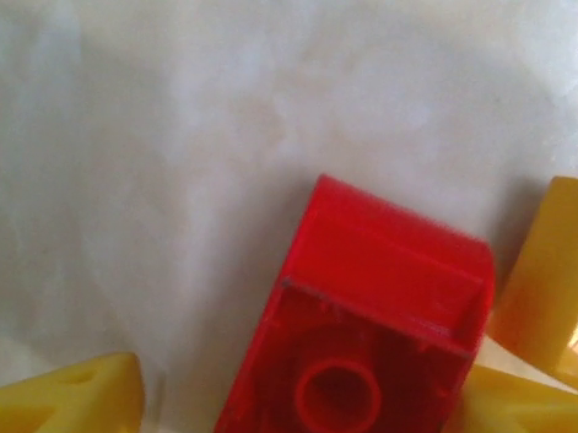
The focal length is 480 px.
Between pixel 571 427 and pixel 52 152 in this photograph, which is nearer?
pixel 571 427

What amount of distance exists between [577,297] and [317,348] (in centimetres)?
4.2

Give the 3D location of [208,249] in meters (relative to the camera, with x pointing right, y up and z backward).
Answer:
(-0.016, -0.007, -0.097)

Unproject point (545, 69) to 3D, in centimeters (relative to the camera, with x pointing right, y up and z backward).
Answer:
(4.8, 2.8, -9.0)

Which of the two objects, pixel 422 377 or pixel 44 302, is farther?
pixel 44 302

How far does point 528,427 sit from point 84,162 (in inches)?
3.58

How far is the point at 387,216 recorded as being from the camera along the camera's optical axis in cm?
7.9

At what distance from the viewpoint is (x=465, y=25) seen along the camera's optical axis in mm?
90

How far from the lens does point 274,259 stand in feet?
0.32

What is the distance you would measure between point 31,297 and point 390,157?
0.260 feet

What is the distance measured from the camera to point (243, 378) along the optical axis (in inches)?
3.02

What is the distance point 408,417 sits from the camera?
0.08m

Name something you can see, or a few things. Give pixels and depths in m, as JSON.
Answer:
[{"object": "red lego", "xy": [342, 379], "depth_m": 0.077}]

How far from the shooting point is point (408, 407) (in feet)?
0.25

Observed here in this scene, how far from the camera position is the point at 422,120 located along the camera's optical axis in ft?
0.30

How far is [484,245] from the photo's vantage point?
81mm

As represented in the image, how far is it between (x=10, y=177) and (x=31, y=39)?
0.093 ft
